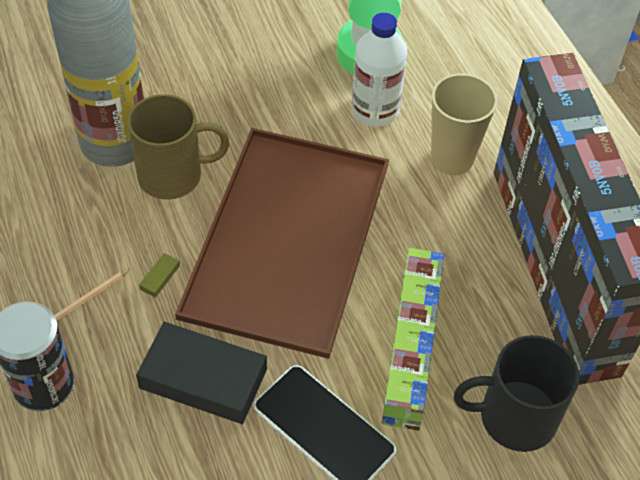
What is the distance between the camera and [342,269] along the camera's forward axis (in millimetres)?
1278

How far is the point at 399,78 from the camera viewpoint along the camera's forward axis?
4.429 ft

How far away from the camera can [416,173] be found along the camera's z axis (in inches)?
53.80

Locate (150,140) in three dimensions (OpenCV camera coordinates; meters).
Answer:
(-0.207, -0.122, 1.345)

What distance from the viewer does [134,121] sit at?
1.290m

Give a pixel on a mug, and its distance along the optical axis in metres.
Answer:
(172,159), 1.272 metres

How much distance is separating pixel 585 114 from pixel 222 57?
1.725 ft

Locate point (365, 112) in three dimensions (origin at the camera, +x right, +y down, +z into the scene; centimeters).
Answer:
(5.8, -16.1, 139.1)

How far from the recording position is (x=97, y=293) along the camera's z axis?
4.092ft

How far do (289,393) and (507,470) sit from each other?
0.795 ft

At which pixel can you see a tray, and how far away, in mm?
[285,243], 1296 mm

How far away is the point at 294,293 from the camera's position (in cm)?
125.7

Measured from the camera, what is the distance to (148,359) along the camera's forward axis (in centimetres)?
117.0

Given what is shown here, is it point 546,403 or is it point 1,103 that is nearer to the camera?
point 546,403

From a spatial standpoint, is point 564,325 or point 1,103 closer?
point 564,325

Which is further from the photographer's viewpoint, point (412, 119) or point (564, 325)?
point (412, 119)

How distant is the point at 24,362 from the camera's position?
1.075m

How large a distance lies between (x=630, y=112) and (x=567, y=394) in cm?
159.2

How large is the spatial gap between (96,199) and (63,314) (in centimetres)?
16.6
